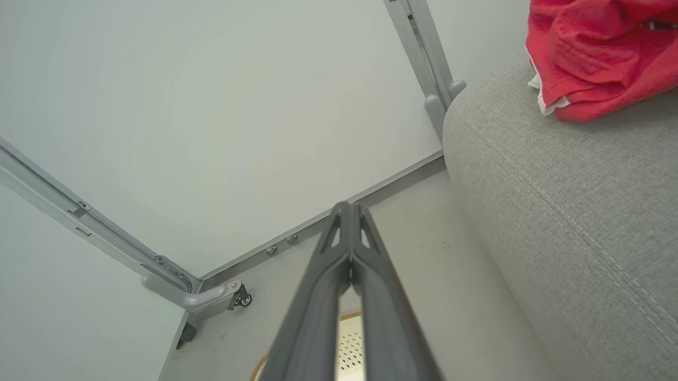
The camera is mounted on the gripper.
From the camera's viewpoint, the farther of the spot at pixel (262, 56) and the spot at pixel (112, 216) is the spot at pixel (112, 216).
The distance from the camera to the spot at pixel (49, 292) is sixty centimetres.
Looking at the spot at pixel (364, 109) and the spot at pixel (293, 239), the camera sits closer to the spot at pixel (364, 109).
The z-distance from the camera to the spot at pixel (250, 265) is one hundred one centimetres.
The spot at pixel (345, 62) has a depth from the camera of sixty-four centimetres.
